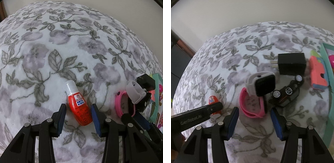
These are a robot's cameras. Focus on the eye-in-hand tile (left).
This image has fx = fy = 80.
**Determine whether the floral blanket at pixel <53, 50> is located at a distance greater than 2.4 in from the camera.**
yes

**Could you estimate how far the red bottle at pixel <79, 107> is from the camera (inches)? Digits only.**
4.3

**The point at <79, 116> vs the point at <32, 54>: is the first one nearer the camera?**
yes

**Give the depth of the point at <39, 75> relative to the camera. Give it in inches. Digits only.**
5.0

